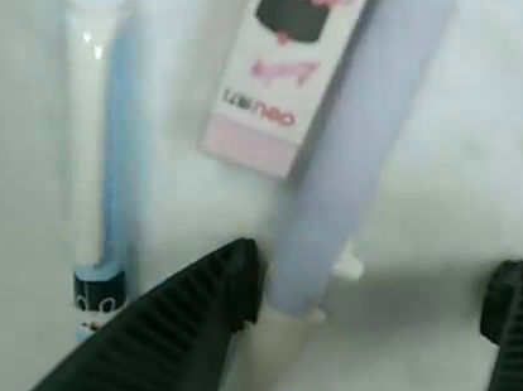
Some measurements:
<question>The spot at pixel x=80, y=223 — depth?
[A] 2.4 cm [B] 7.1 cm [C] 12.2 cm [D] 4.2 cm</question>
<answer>[C]</answer>
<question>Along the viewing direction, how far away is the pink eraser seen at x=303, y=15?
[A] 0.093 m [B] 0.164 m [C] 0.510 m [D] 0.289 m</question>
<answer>[A]</answer>
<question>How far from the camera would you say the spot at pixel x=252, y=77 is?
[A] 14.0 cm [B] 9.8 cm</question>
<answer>[B]</answer>
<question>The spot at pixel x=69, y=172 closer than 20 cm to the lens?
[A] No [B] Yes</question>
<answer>[B]</answer>
